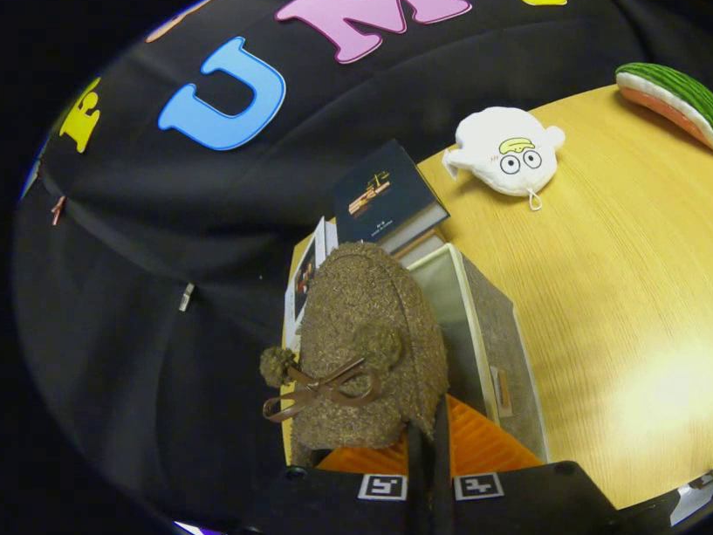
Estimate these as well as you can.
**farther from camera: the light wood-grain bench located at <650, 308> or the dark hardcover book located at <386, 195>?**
The dark hardcover book.

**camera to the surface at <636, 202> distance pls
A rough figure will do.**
Roughly 24 centimeters.

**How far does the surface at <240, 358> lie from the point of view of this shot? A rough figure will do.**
Roughly 91 centimeters.

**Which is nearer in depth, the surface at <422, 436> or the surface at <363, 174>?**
The surface at <422, 436>.

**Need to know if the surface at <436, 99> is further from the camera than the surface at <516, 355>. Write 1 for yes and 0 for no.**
1

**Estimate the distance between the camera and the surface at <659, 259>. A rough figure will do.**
Roughly 19 centimeters.

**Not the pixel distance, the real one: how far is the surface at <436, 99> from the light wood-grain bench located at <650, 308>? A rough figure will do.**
Roughly 67 centimeters.

